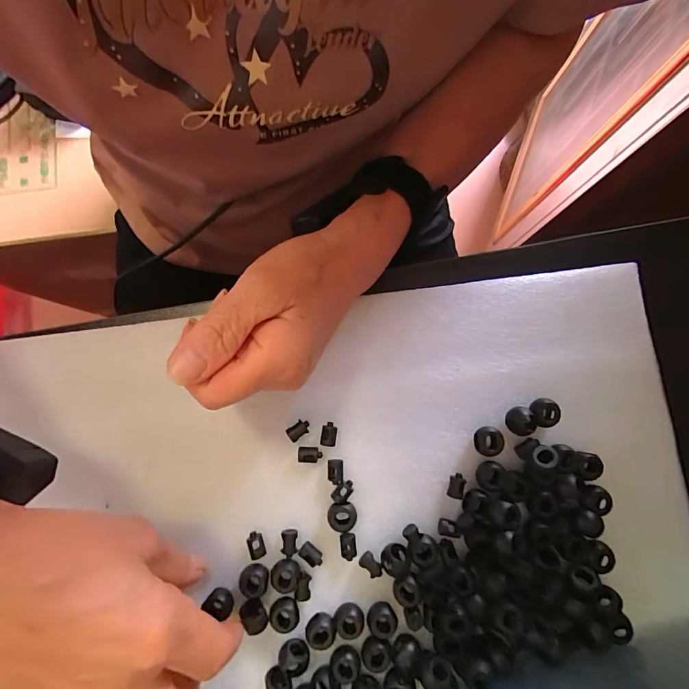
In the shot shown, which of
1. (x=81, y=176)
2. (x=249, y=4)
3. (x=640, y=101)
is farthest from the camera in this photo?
(x=81, y=176)

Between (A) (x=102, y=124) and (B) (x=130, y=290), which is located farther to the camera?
(B) (x=130, y=290)

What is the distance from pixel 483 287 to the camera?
0.260 meters

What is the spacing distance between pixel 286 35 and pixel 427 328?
178 millimetres

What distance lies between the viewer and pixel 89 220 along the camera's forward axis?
1.790 ft

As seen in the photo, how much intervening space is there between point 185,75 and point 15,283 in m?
0.707

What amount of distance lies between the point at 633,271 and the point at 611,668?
235 millimetres

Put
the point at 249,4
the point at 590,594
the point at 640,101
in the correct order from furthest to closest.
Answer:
the point at 640,101 → the point at 590,594 → the point at 249,4

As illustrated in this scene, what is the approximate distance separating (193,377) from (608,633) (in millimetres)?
270

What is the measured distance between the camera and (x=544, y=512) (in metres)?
0.231

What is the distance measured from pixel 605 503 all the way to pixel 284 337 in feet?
0.705

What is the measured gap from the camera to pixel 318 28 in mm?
198

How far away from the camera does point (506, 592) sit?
0.223 metres

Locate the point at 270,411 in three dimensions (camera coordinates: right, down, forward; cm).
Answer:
(-4.7, 4.3, 24.7)

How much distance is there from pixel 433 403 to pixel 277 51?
21.7cm

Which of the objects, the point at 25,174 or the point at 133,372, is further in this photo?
the point at 25,174

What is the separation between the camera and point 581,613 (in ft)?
0.728

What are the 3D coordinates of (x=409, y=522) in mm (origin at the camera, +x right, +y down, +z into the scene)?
(39, 108, 236)

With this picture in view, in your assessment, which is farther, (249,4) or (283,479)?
(283,479)

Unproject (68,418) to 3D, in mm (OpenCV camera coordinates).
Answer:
(-174, 46, 247)

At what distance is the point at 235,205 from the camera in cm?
33.7

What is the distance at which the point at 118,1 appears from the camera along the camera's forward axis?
0.565ft

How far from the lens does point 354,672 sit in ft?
0.723
